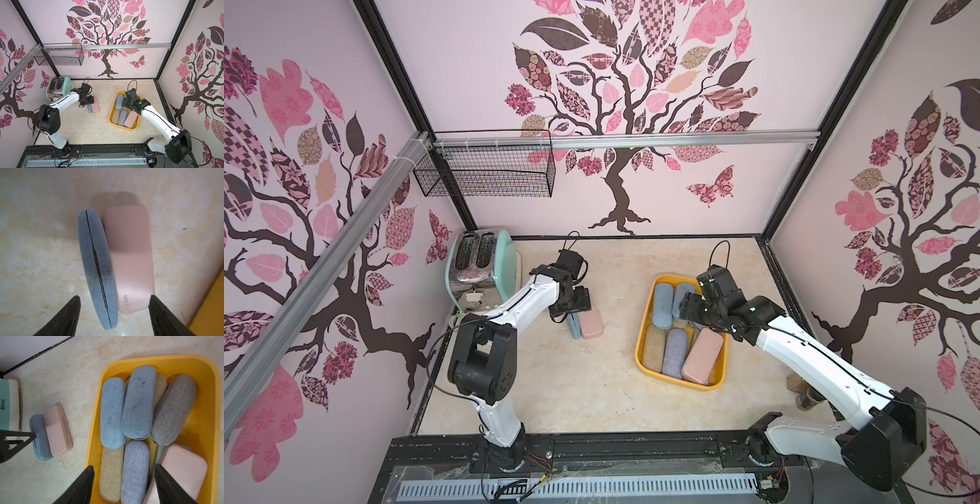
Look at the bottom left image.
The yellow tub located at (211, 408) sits 0.19m from the gripper's fingertips.
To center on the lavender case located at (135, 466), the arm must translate right.
